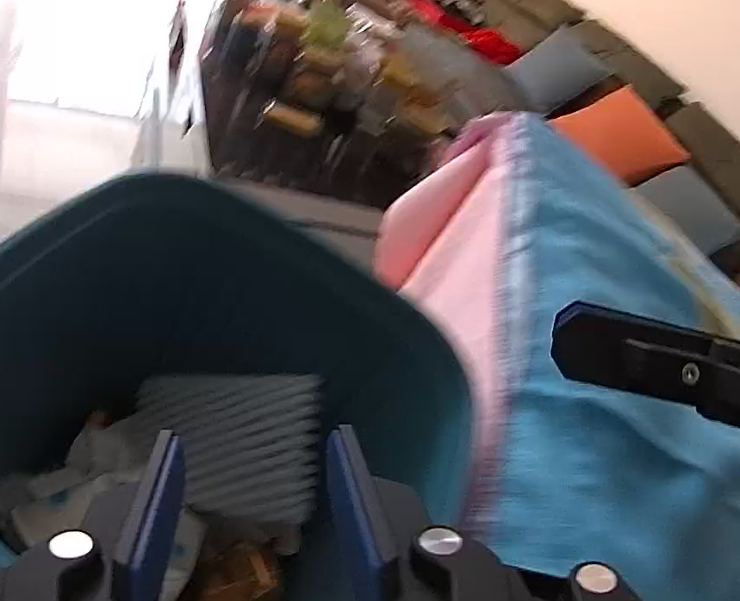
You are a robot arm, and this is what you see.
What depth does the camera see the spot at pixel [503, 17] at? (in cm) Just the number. 243.8
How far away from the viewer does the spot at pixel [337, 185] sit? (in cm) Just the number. 85.2
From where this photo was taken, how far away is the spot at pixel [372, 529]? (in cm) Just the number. 7.9
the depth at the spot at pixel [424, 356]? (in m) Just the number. 0.216
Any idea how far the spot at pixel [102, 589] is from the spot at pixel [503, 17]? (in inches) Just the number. 115.1
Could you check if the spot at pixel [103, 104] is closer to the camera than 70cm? no
